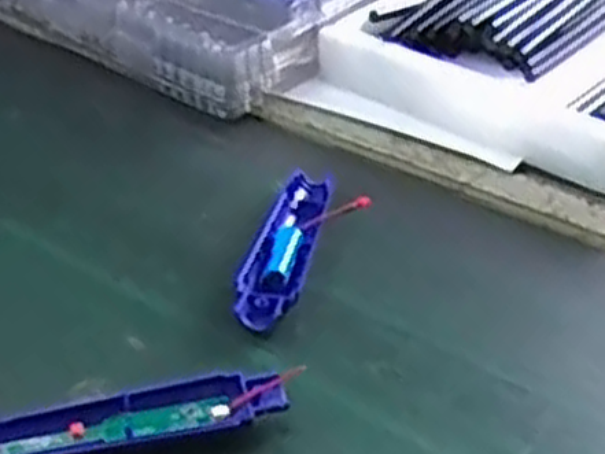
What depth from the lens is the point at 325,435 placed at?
581 mm

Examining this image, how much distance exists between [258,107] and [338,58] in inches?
3.18

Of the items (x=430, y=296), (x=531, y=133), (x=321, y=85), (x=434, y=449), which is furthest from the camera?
(x=321, y=85)

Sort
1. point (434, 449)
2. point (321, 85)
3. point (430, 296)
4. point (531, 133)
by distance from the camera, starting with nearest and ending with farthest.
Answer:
point (434, 449) < point (430, 296) < point (531, 133) < point (321, 85)

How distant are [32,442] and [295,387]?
0.145 meters

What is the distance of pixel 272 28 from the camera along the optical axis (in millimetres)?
896

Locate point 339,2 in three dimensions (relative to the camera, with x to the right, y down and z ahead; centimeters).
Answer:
(3.1, -19.0, 90.8)

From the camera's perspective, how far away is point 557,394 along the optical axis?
0.599 meters

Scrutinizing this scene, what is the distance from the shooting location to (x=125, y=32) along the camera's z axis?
926 millimetres

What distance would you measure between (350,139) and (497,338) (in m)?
0.269

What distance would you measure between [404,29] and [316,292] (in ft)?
1.035

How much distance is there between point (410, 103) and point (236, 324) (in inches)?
12.08

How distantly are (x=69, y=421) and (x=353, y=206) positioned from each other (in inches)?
10.02

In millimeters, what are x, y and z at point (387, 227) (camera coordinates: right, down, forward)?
(58, 0, 736)

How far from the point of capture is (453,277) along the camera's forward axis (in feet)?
2.260

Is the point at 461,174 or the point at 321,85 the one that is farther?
the point at 321,85

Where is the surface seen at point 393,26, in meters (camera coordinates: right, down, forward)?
(0.075, -0.167, 0.897)

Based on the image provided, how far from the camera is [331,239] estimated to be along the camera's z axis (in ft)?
2.333

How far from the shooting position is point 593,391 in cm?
60.0

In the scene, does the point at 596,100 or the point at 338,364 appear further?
the point at 596,100

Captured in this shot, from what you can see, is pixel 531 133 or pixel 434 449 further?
pixel 531 133

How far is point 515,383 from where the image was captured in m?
0.606

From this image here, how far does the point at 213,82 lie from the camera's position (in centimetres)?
87.1
